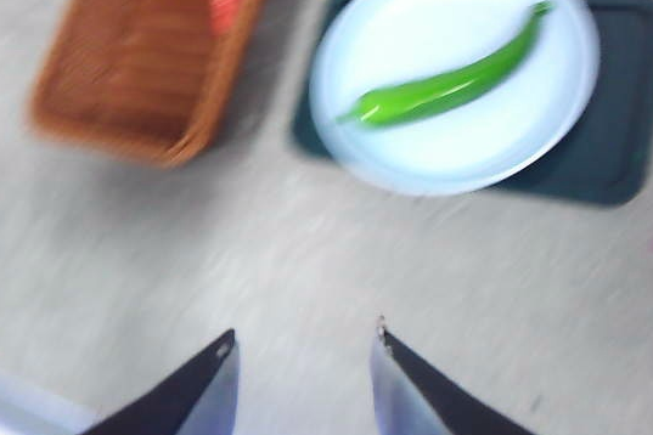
Question: which way to nudge the arm for the plate at (446, 9), left or right
Answer: Right.

Question: Which direction and how far sideways to align the fingertips with the pepper at (395, 105)? Roughly is fine.
Answer: Right 0.07m.

Question: What's the camera's distance to the plate at (446, 9)? Roughly is fine.
Answer: 0.44m.

Question: In the direction the fingers point, how far is the pepper at (395, 105) ahead of the jaws? Roughly is fine.
Answer: 0.31m.

Question: Tell me the up/down offset of the plate at (446, 9) relative to the end effector's line of sight in the wrist image. Roughly is fine.
Answer: Up 0.08m.

